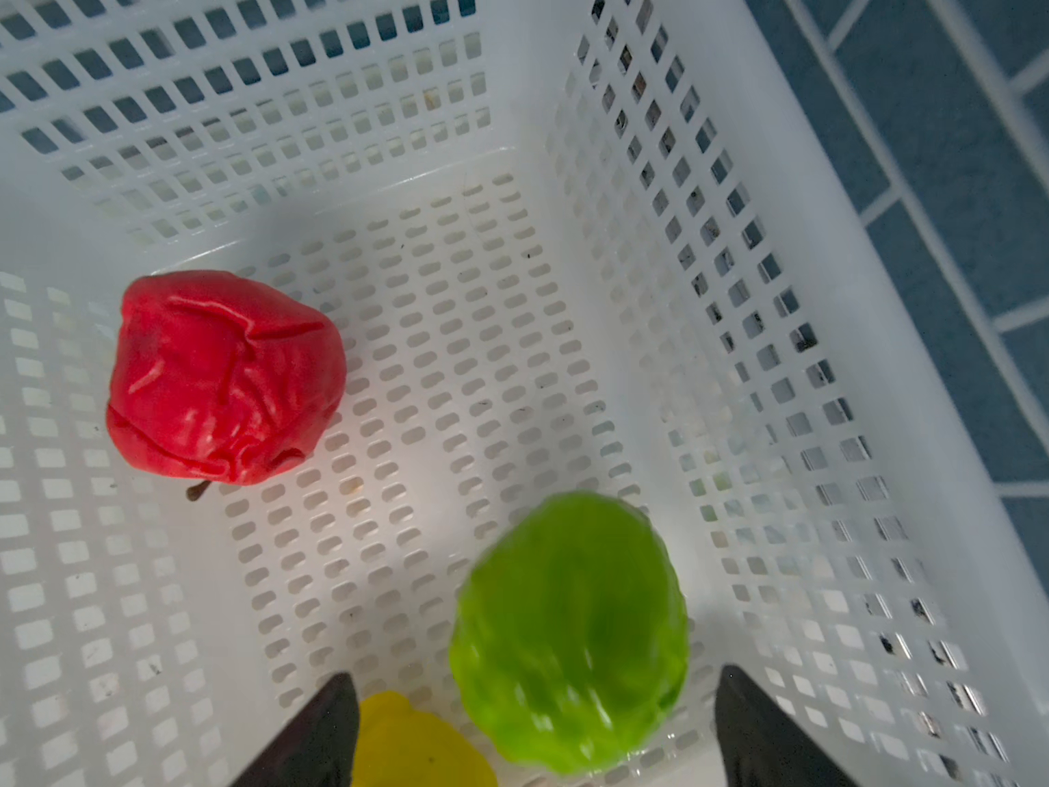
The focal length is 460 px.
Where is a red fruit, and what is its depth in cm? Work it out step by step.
Location: (224, 377)
Edges: (214, 481), (243, 278)
Size in the image = √((243 - 214)² + (481 - 278)²) = 205 px
Actual size ≈ 6.3 cm
Depth = focal length · actual size / size in the image = 460 · 6.3 / 205 = 14.1 cm
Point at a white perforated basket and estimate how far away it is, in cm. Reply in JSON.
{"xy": [217, 107], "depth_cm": 17.2}
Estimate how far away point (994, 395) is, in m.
0.188
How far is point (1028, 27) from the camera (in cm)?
15.0
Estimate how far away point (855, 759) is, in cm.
16.4
